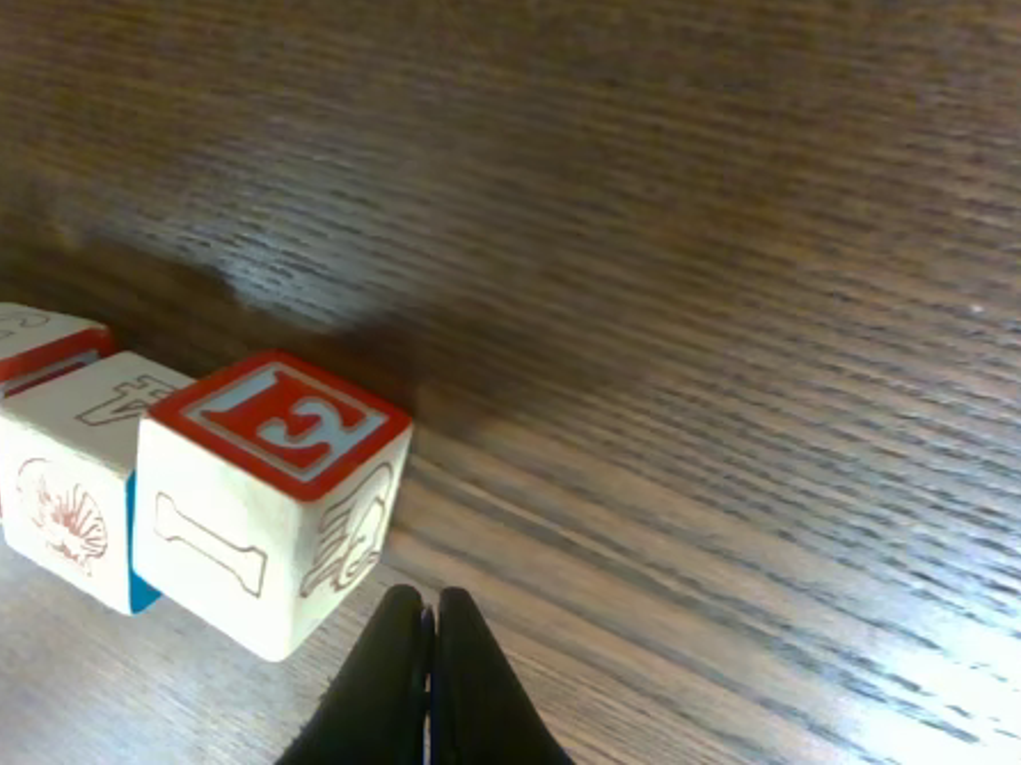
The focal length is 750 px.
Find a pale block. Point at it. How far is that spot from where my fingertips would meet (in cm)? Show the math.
Where the fingertips would meet: pixel (422, 623), depth ≈ 9.5 cm
Pale block: pixel (275, 447), depth ≈ 10.5 cm
Forward = object depth - fingertip depth = 10.5 - 9.5 = 1.0 cm
Right of the fingertips ≈ -2.1 cm
Down from the fingertips ≈ -2.1 cm
Straight-line distance = √(forward² + right² + down²) = √(1.0² + (-2.1)² + (-2.1)²) = 3.1 cm
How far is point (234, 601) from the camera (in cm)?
10.7
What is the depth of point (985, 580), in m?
0.090
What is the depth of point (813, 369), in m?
0.091
